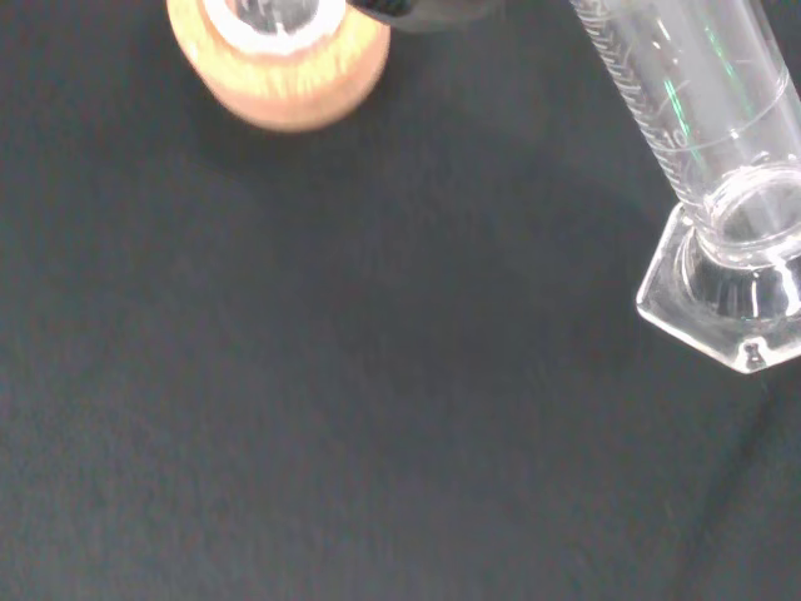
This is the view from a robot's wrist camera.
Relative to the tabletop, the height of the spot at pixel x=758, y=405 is zero centimetres.
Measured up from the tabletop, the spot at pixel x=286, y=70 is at three centimetres.
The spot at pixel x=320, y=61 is three centimetres above the tabletop.
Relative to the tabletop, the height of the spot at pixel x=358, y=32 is three centimetres.
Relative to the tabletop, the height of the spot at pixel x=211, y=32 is three centimetres.
